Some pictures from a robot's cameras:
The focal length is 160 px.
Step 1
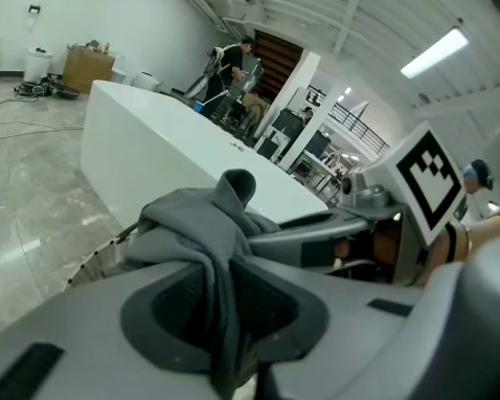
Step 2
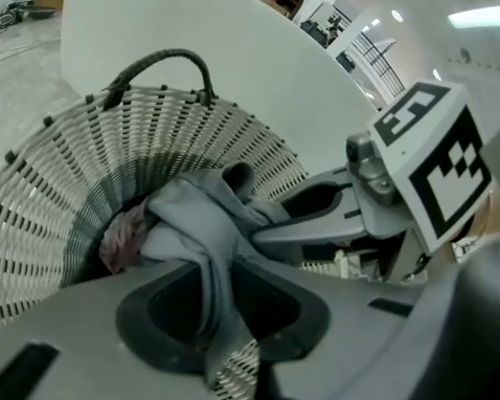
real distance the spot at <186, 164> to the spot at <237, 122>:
14 cm.
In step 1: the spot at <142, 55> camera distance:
199 cm.
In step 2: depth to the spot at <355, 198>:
12 cm.
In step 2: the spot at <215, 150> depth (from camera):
31 cm.
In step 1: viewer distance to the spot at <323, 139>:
315 cm.
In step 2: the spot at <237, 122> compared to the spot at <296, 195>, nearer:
The spot at <296, 195>.
